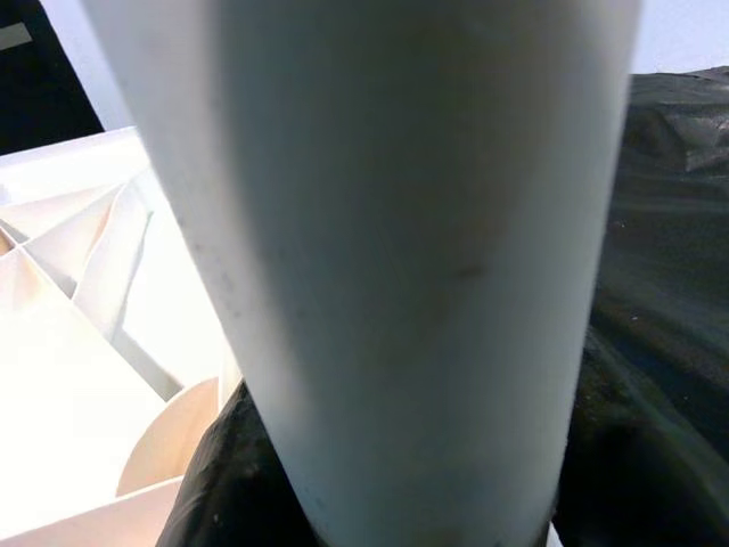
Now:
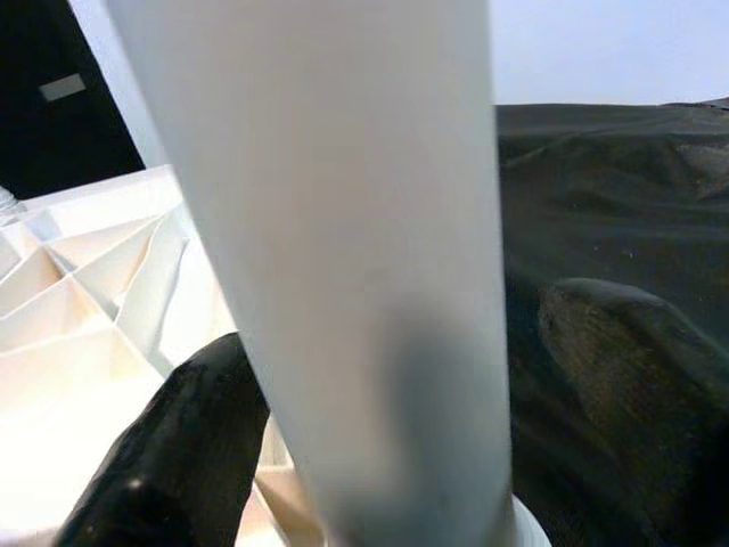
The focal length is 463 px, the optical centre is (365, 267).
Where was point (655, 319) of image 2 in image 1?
on the gripper
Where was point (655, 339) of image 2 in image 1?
on the gripper
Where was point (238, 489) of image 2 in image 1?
on the gripper
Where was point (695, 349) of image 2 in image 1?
on the gripper
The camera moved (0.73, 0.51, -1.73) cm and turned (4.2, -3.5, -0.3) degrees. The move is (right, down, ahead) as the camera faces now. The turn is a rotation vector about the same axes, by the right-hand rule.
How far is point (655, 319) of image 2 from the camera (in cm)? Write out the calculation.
In image 1: it moves with the camera, so can't triangulate
Depth ~ 7.1 cm
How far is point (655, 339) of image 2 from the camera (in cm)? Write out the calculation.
In image 1: it moves with the camera, so can't triangulate
Depth ~ 6.8 cm
